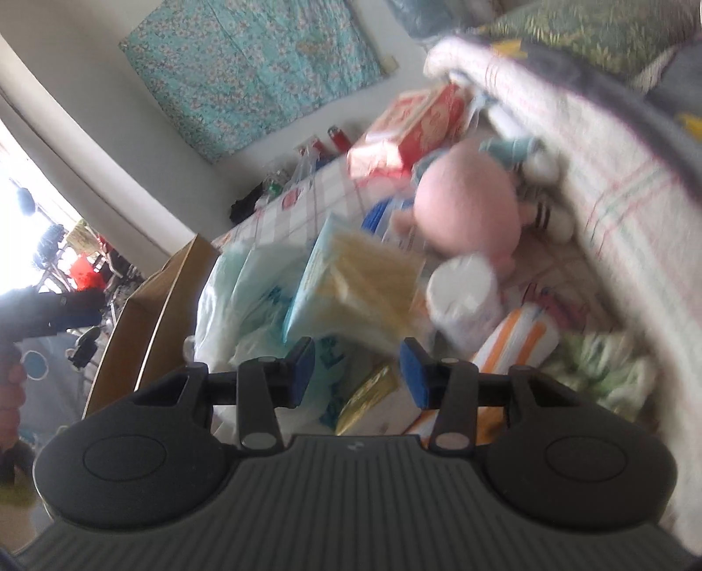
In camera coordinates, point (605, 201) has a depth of 17.2 cm.
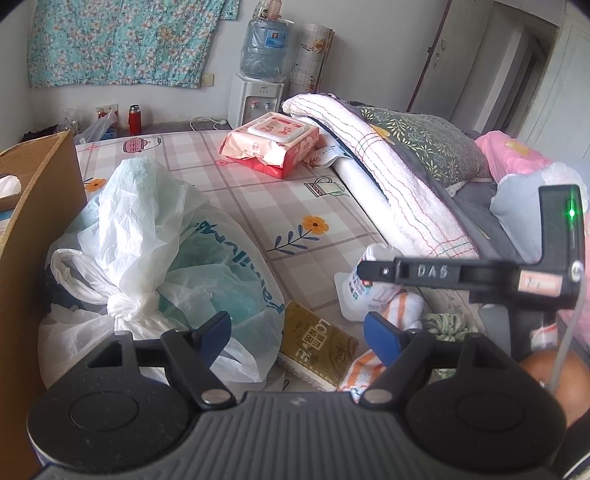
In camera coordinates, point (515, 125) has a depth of 267.4 cm.
